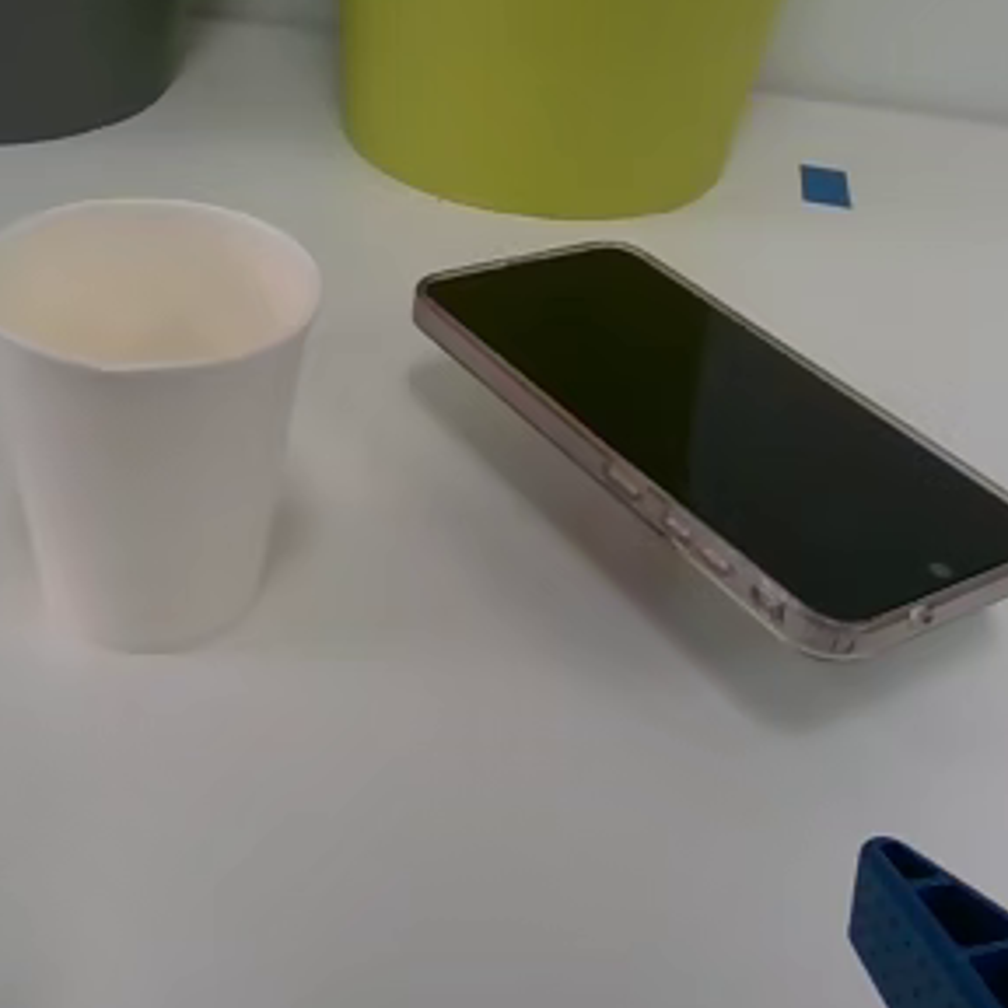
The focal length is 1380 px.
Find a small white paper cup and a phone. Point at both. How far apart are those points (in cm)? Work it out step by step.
Small white paper cup: pixel (145, 397), depth ≈ 25.7 cm
Phone: pixel (817, 512), depth ≈ 31.0 cm
Difference across the image ≈ 14.5 cm
Depth difference = 31.0 − 25.7 = 5.3 cm
Straight-line distance = √(difference across the image² + depth difference²) = √(14.5² + 5.3²) = 15.4 cm
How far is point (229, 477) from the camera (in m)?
0.28
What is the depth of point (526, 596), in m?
0.34
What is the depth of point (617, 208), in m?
0.52
